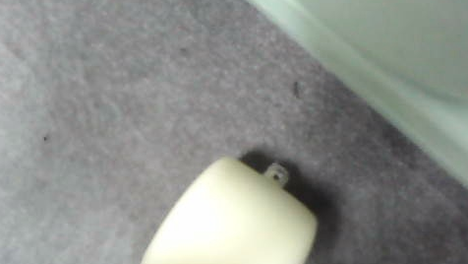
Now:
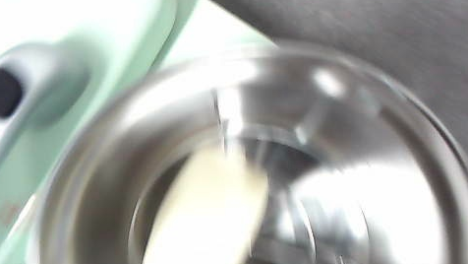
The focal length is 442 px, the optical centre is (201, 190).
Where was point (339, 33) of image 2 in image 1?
out of view
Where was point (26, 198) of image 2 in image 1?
out of view
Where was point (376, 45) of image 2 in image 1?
out of view
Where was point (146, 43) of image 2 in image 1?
out of view
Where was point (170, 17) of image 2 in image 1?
out of view
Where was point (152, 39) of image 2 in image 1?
out of view
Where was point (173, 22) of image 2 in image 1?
out of view
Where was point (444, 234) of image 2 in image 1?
out of view
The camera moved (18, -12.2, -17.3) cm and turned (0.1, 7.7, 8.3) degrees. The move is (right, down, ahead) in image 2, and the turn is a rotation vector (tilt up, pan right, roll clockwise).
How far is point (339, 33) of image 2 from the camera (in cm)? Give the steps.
Match in image 1: out of view, so can't triangulate
Depth by eye ≈ 27.9 cm
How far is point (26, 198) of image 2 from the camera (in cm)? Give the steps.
Match in image 1: out of view, so can't triangulate
Depth by eye ≈ 20.8 cm
